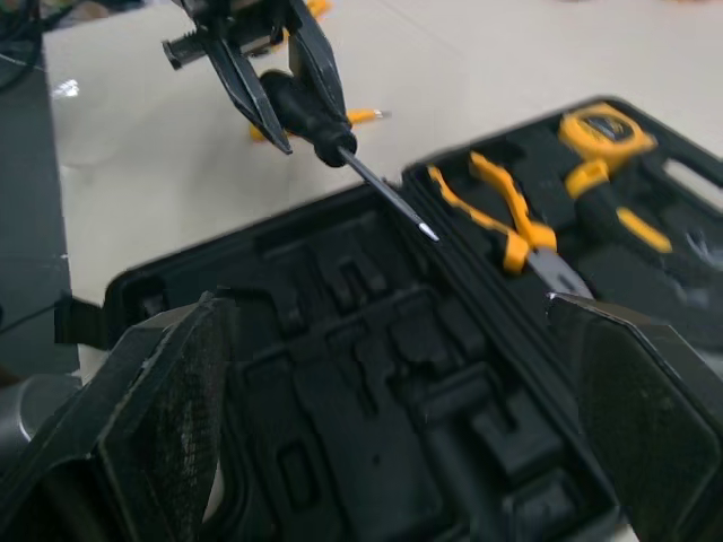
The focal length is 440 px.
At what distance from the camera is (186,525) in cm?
6.7

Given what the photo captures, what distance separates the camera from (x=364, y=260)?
0.270 m

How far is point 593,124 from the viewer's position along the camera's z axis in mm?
322

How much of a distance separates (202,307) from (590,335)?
73 mm

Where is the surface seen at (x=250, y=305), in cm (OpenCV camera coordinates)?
(-6.5, 1.9, 25.8)

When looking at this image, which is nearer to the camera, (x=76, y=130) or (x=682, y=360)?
(x=682, y=360)

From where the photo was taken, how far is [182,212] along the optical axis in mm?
338

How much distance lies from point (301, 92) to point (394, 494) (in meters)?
0.211

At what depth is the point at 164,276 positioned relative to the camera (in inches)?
10.49

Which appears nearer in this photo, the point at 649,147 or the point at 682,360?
the point at 682,360

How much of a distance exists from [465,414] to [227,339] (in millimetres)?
144

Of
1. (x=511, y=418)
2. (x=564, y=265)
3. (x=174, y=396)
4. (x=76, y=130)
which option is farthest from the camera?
(x=76, y=130)

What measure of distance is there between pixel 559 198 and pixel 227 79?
21.3 cm

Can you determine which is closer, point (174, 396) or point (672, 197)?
point (174, 396)

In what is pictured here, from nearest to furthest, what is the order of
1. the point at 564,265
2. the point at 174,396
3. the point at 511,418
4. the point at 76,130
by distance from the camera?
the point at 174,396 → the point at 511,418 → the point at 564,265 → the point at 76,130

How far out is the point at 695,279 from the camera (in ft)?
0.782

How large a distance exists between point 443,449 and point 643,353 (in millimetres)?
146

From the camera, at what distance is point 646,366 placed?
2.61 inches

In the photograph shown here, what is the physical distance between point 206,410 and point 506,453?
0.508ft

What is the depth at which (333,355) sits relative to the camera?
0.234 metres

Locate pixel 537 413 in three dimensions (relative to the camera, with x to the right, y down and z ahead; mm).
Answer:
(79, 64, 200)

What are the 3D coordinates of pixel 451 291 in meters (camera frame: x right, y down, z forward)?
(0.049, 0.010, 0.246)

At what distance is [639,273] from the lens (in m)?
0.243
